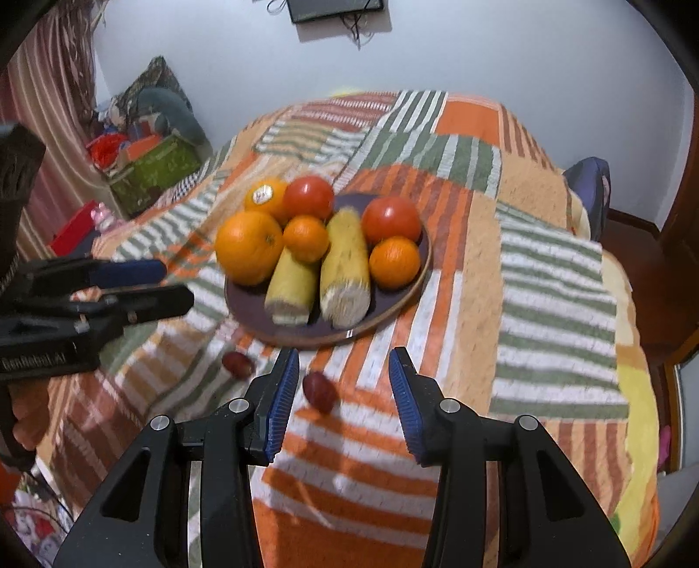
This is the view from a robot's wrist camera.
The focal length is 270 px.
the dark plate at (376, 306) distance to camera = 18.8 centimetres
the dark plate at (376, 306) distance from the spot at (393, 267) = 3.0 centimetres
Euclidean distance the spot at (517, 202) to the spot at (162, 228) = 53.2 centimetres
